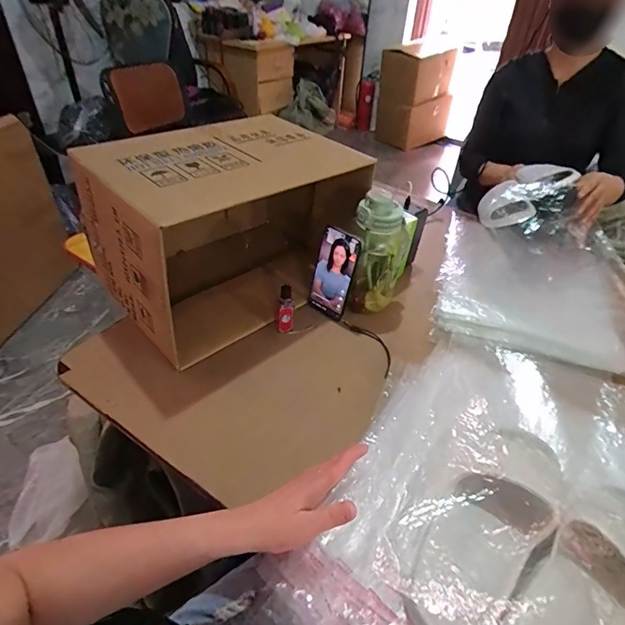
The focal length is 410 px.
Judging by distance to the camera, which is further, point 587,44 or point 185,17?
point 185,17

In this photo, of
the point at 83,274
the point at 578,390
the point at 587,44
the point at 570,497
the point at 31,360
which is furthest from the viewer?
the point at 83,274

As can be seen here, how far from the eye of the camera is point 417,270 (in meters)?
0.882

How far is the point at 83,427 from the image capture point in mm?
940

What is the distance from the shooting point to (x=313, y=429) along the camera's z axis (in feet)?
1.964

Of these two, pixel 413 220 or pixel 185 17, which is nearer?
pixel 413 220

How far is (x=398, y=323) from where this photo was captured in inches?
29.60

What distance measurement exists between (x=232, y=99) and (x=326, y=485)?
8.858ft

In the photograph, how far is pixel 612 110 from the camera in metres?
1.059

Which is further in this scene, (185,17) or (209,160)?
(185,17)

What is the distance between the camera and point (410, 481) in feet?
1.580

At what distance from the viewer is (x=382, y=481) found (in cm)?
48.8

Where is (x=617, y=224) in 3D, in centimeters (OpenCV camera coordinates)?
(80.9, -23.3, 109.2)

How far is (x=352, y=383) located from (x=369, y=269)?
0.694 feet

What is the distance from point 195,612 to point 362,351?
41.5 centimetres

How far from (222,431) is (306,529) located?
0.223m

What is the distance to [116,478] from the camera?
0.882 m

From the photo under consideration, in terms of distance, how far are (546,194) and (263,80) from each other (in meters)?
2.234

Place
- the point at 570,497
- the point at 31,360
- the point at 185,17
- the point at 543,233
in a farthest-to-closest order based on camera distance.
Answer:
the point at 185,17 → the point at 31,360 → the point at 543,233 → the point at 570,497

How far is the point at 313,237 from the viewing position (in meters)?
0.800

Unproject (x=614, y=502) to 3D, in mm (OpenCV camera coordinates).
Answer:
(334, 210, 455)

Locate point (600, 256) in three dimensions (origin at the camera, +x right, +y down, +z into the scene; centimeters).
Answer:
(60.6, -11.7, 86.6)

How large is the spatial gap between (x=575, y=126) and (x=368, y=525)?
45.89 inches
